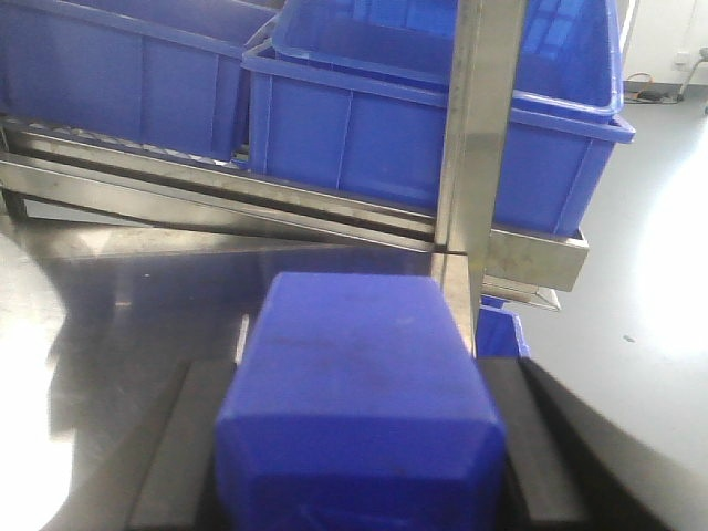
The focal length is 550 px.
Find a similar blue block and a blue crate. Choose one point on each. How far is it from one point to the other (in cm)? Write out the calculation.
Similar blue block: pixel (360, 423), depth ≈ 7.7 cm
Blue crate: pixel (138, 71), depth ≈ 72.9 cm
Offset across the image ≈ 38.1 cm
Depth offset = 72.9 - 7.7 = 65.2 cm
Distance = sqrt(offset across the image^2 + depth offset^2) = sqrt(38.1^2 + 65.2^2) = 75.5 cm
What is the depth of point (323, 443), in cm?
7.7
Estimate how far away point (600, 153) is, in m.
0.656
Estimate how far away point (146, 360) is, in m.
0.475
